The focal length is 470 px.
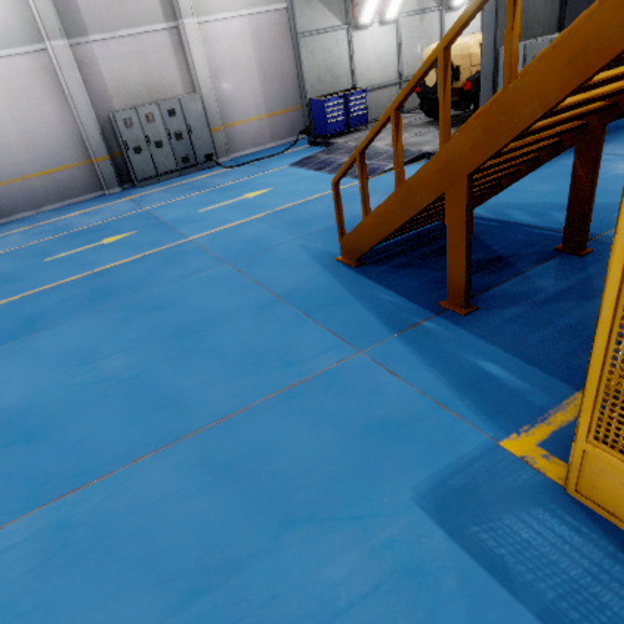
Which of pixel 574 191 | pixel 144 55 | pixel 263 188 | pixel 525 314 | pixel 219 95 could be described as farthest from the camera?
pixel 219 95

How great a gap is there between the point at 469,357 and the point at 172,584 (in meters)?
3.44

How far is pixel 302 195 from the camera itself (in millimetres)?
11560

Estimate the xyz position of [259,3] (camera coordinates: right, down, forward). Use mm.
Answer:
(-1731, -9896, 16833)

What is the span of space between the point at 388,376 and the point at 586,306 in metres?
2.43

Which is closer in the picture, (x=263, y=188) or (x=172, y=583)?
(x=172, y=583)

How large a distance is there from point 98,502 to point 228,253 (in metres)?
5.68

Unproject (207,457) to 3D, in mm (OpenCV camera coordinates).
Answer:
(-943, 1329, 4128)

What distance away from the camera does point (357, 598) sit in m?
2.77

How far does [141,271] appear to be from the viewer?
8.83 metres

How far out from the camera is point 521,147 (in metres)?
5.43

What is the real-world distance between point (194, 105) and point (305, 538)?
15647 mm

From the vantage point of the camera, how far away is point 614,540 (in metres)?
2.85

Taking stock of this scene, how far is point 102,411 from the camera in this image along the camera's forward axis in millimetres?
5041

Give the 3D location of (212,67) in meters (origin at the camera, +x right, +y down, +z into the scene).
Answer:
(-3.29, -7.88, 16.64)

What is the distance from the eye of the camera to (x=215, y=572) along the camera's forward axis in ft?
10.1

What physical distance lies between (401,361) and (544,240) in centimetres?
356

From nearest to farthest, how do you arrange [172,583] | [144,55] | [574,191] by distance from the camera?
1. [172,583]
2. [574,191]
3. [144,55]

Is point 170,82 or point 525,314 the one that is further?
point 170,82

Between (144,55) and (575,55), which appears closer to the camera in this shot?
(575,55)

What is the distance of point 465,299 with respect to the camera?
5556 mm

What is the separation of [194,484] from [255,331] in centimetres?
252

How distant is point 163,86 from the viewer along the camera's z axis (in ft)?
52.7
